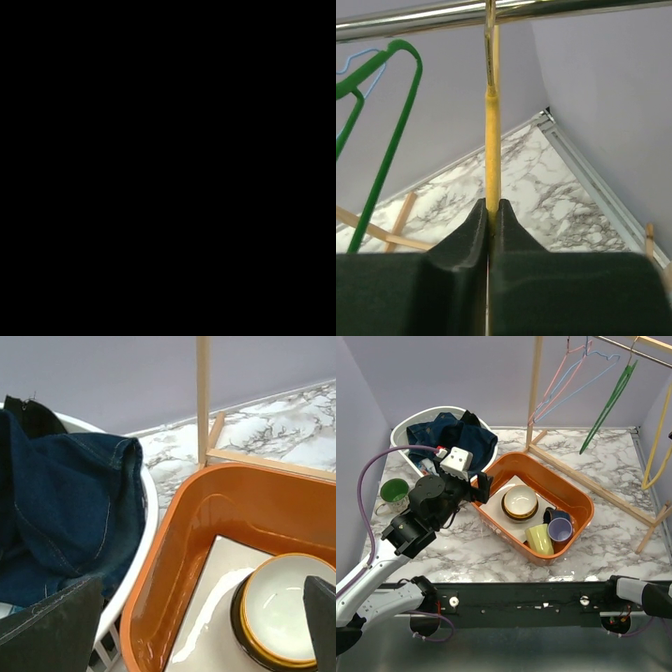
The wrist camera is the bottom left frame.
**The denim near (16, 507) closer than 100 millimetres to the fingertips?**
no

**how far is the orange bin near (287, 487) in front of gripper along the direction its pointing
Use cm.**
24.5 centimetres

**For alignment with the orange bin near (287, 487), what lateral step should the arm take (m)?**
0.092 metres right

